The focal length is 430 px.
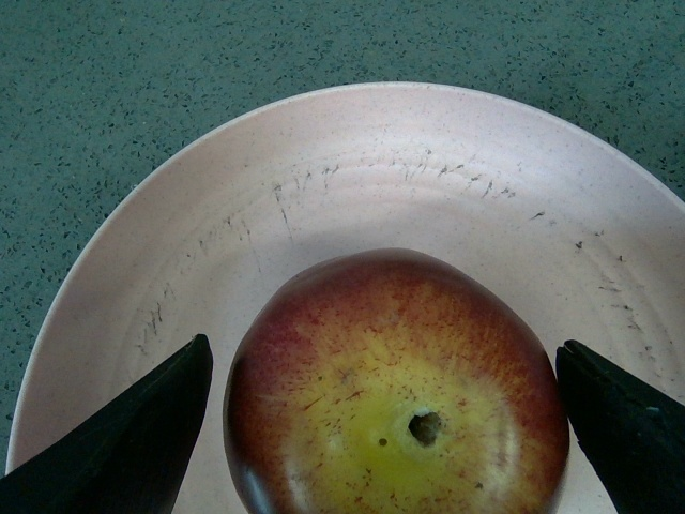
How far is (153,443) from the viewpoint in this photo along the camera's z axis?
0.075m

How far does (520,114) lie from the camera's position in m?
0.157

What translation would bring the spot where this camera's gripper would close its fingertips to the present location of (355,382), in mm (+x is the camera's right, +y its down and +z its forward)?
(-6, -1, -27)

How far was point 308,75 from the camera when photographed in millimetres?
211

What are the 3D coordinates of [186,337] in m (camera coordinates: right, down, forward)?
(-0.057, 0.027, 0.155)

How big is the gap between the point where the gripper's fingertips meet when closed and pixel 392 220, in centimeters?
8.0

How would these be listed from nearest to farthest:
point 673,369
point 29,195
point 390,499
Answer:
point 390,499 < point 673,369 < point 29,195

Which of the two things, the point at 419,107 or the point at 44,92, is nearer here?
the point at 419,107

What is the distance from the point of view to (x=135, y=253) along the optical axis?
0.509 feet

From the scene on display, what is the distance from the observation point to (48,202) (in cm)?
18.9

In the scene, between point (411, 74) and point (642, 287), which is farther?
point (411, 74)

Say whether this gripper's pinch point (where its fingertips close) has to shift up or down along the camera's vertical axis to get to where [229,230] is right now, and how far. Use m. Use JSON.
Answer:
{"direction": "up", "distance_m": 0.034}

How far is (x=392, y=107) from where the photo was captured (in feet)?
0.553

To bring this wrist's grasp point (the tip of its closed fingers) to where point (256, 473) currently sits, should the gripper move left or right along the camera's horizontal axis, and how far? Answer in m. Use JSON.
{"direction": "left", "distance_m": 0.024}

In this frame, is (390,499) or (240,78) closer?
(390,499)

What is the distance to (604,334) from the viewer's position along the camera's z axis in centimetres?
14.8

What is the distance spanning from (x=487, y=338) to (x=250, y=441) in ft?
0.155

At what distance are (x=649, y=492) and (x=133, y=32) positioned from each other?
28.6 cm

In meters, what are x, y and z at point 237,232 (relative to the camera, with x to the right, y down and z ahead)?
(-0.041, -0.012, 0.169)

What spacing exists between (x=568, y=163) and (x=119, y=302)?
0.558 feet

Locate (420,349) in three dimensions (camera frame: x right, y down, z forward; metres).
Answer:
(0.014, 0.015, 0.076)

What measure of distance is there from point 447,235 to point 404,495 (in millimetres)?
113

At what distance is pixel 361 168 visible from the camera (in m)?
0.177

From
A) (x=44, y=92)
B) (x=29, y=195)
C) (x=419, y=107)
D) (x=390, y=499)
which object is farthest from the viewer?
(x=44, y=92)

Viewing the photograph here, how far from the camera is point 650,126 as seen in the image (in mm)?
186

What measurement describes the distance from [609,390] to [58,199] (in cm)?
21.6
